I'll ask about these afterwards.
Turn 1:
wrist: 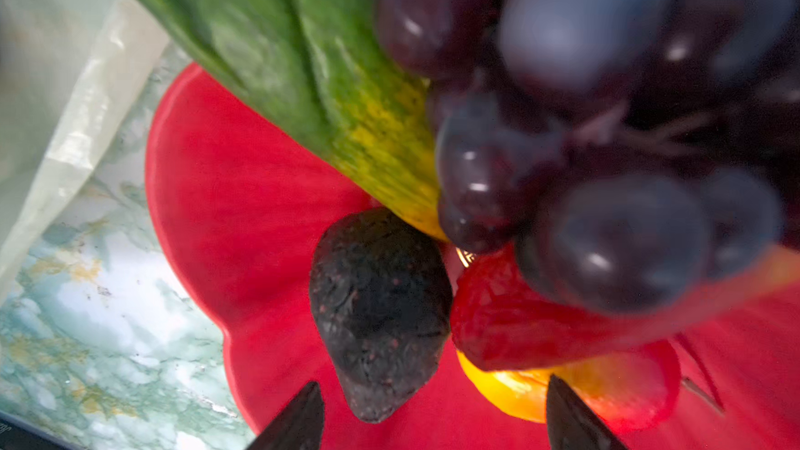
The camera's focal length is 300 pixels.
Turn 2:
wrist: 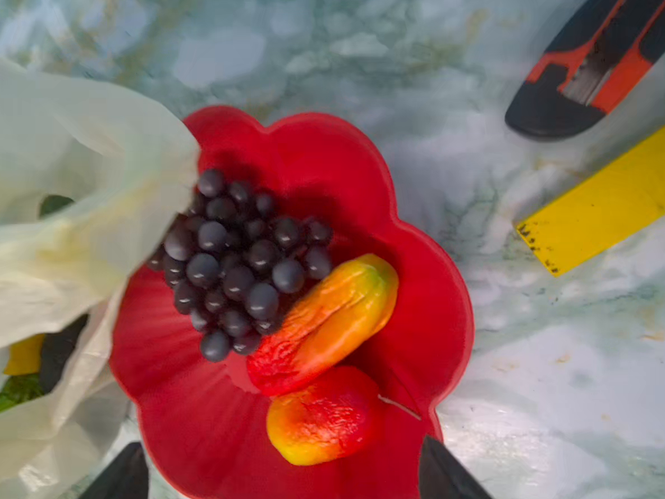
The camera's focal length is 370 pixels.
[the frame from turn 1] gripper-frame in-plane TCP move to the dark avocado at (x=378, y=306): Left 15 millimeters, up 24 millimeters.
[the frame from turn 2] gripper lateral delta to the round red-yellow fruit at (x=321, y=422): Right 25 millimeters.
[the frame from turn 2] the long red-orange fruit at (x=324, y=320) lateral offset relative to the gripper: Right 27 millimeters.
